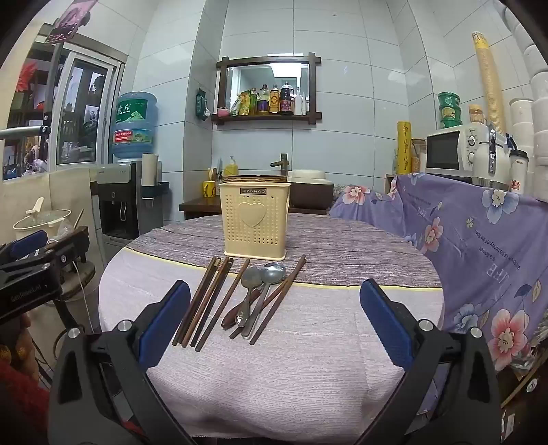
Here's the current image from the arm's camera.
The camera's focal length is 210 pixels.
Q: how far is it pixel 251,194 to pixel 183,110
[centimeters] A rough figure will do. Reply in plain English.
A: Measured in 3D, the distance from pixel 251,194 to pixel 183,110 is 99 cm.
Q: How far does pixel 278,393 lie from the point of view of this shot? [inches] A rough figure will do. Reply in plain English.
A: The distance from the camera to pixel 278,393 is 6 in.
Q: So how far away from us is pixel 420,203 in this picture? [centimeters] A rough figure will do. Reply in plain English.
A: The camera sees pixel 420,203 at a depth of 88 cm.
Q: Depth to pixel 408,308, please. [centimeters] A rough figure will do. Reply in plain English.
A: Looking through the camera, pixel 408,308 is about 25 cm away.
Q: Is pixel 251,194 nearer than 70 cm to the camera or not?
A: Yes.
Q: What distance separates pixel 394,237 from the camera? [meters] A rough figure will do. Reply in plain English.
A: Pixel 394,237 appears at a camera distance of 0.57 m.
